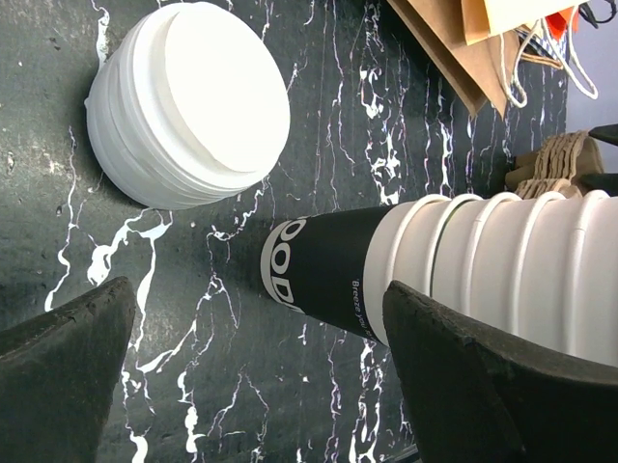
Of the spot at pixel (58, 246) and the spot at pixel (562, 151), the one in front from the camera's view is the spot at pixel (58, 246).
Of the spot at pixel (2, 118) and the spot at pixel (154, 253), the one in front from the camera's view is the spot at pixel (2, 118).
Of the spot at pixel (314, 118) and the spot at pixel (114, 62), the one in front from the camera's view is the spot at pixel (114, 62).
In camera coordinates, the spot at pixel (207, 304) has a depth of 25.1 centimeters.
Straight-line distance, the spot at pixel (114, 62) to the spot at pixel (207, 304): 14.3 centimeters.
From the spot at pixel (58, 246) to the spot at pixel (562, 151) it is 53.3 centimeters.
